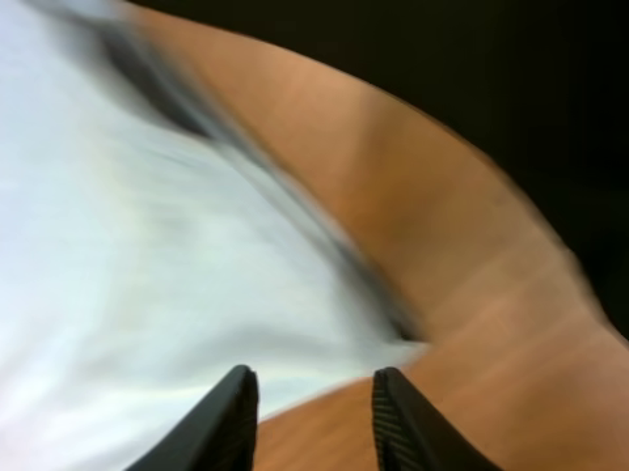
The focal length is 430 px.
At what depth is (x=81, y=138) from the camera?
0.158 meters

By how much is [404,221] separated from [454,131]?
0.107 feet

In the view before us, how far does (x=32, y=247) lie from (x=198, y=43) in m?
0.136

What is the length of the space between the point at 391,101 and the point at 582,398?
125 millimetres

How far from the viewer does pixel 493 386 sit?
0.159 m

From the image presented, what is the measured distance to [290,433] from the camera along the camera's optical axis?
0.688ft

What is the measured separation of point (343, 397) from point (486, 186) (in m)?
0.111

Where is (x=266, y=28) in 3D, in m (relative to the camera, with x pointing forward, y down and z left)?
(0.119, -0.059, 0.013)

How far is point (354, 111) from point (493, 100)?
0.038m

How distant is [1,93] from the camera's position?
6.24 inches

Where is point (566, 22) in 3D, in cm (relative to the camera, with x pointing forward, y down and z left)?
(9.9, -5.0, -6.0)

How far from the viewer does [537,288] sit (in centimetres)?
13.5

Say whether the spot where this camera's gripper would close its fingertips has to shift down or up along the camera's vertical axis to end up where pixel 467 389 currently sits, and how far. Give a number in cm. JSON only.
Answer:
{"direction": "down", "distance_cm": 2.5}

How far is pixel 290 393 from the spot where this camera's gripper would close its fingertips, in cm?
10.7

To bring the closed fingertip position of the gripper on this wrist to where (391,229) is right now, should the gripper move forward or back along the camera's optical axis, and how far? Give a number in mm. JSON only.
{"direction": "forward", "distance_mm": 45}

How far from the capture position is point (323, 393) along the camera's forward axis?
188 millimetres

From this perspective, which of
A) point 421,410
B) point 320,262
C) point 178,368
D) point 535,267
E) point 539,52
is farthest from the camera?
point 178,368

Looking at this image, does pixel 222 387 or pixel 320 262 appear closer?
pixel 222 387

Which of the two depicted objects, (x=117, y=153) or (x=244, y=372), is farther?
(x=117, y=153)

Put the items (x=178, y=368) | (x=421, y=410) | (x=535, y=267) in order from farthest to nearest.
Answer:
(x=178, y=368) > (x=535, y=267) > (x=421, y=410)

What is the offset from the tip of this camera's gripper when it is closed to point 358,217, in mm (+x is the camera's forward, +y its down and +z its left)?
(47, -40, -15)

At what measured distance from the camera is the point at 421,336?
158 mm

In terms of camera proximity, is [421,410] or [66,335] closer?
[421,410]

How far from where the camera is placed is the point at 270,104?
13.1 cm

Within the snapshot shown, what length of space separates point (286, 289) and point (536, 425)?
11.0 cm

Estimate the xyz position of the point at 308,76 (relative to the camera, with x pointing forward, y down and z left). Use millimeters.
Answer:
(124, -47, 2)

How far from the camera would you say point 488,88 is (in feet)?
0.363
